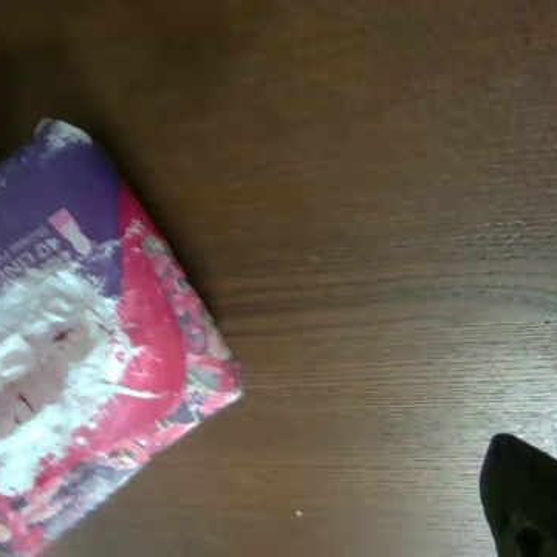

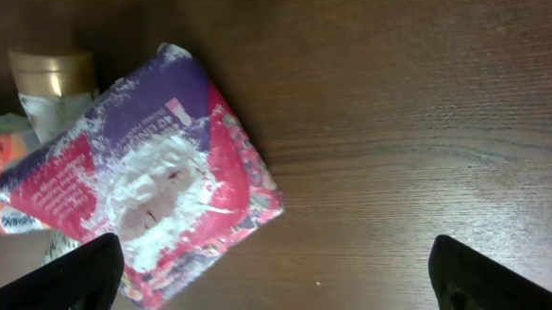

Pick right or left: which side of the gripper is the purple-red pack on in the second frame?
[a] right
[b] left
[b] left
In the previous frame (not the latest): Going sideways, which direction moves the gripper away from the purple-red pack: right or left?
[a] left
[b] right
[b] right
